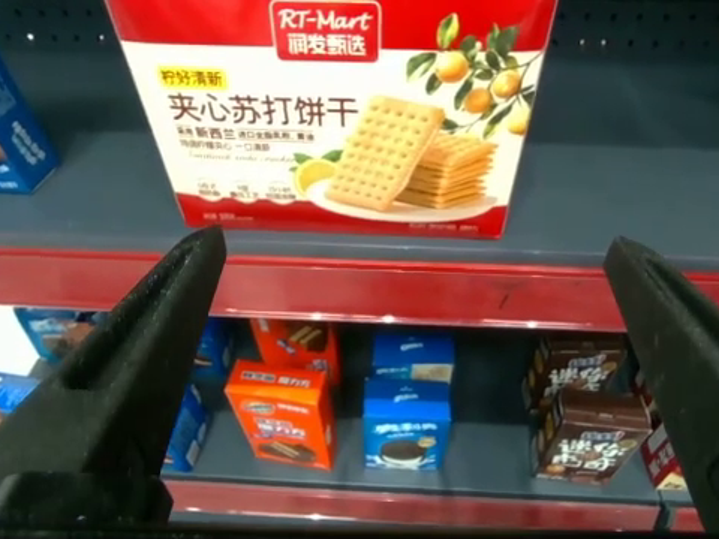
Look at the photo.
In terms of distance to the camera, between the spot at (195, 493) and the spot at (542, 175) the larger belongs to the spot at (195, 493).
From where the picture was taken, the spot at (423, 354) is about 60.4 centimeters away.
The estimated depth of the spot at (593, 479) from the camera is 60.5 centimeters.
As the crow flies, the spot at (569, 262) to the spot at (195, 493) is 57.0 centimeters.
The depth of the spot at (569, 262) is 32.0 centimeters.
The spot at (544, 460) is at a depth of 59.2 centimeters.
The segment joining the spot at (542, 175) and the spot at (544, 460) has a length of 39.0 centimeters.
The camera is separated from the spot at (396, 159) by 29.7 centimeters.
